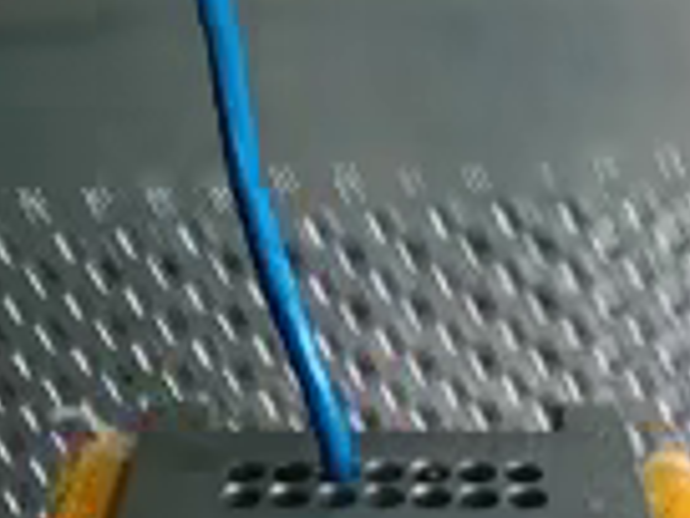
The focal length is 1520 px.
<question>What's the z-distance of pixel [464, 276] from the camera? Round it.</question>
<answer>Maybe 19 inches.</answer>
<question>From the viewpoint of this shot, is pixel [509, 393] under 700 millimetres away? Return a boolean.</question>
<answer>true</answer>
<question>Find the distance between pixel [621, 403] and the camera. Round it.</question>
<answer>20 inches, roughly.</answer>
